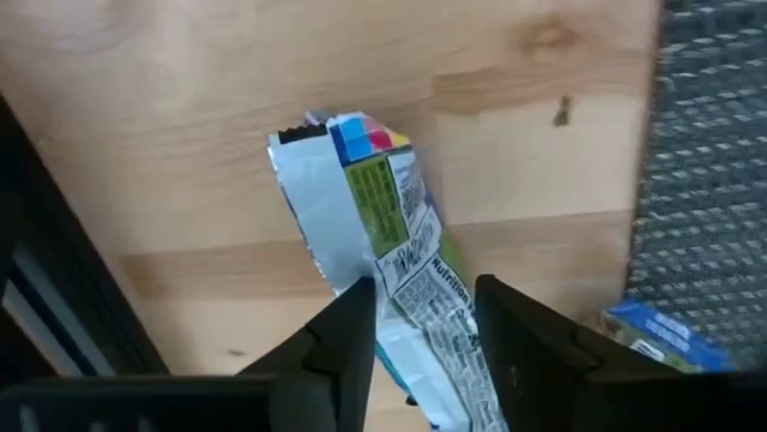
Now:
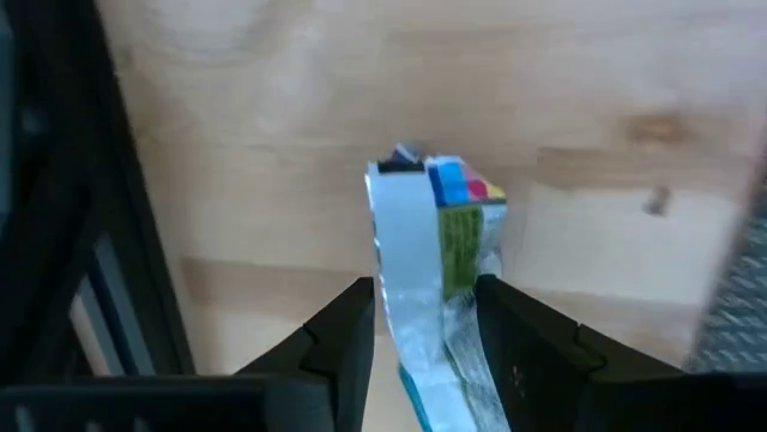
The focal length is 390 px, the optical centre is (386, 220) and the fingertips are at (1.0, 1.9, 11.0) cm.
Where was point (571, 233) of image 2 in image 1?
[486, 160]
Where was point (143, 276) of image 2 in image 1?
[81, 281]
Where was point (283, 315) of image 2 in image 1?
[239, 295]
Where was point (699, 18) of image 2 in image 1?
out of view
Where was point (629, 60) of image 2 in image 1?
out of view
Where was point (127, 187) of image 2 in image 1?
[38, 194]
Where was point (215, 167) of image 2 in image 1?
[123, 158]
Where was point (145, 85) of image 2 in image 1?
[24, 82]
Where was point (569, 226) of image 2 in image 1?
[482, 152]
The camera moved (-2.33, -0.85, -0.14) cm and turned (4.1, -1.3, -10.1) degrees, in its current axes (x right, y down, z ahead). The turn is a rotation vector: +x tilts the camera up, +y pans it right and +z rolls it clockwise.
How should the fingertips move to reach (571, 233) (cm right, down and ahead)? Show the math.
Match in image 1: (486, 160)
Lens distortion: small
Without the rotation = (486, 160) rotated by (-4.1, 1.3, 10.1) degrees = (501, 207)
Parallax in x = 501 - 571 = -70 px
Pixels from centre = 501 - 386 = 115 px
Depth = (focal length * move right - pixels from centre * move ahead) / parallax = (390 * (-2.33) - 115 * (-0.14)) / (-70) = (-908.7 - (-16.1)) / (-70) = -892.6 / (-70) = 12.8 cm
Right of the camera = (x - centre x) * depth / focal length = (571 - 386) * 12.8 / 390 = 6.1 cm
Down from the camera = (y - centre y) * depth / focal length = (233 - 220) * 12.8 / 390 = 0.4 cm
From the fingertips = (right, down, depth) - fingertips = (6.1, 0.4, 12.8) - (1.0, 1.9, 11.0) = (5.1, -1.5, 1.8) cm
Between the fingers? no
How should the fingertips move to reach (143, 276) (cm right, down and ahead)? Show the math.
Match in image 1: (81, 281)
Lens distortion: small
Without the rotation = (81, 281) rotated by (-4.1, 1.3, 10.1) degrees = (84, 255)
Parallax in x = 84 - 143 = -59 px
Pixels from centre = 84 - 386 = -302 px
Depth = (focal length * move right - pixels from centre * move ahead) / parallax = (390 * (-2.33) - (-302) * (-0.14)) / (-59) = (-908.7 - 42.28) / (-59) = -950.98 / (-59) = 16.1 cm
Right of the camera ≈ -10.2 cm
Down from the camera ≈ 2.3 cm
From the fingertips = (right, down, depth) - fingertips = (-10.2, 2.3, 16.1) - (1.0, 1.9, 11.0) = (-11.2, 0.4, 5.1) cm
Between the fingers? no
